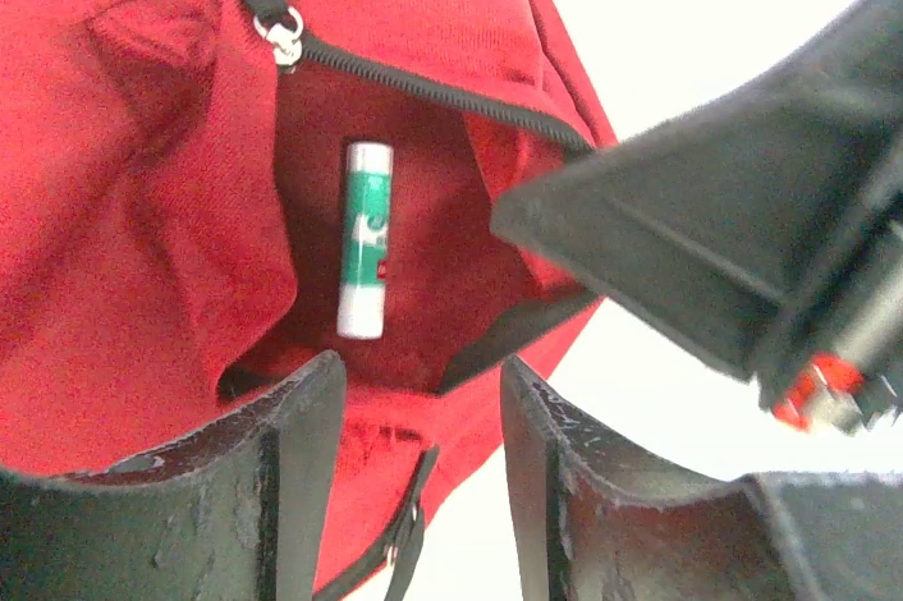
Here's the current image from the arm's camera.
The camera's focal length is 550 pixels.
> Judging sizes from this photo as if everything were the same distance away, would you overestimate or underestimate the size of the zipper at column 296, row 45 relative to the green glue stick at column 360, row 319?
overestimate
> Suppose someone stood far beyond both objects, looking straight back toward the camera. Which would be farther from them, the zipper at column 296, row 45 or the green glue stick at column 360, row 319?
the zipper
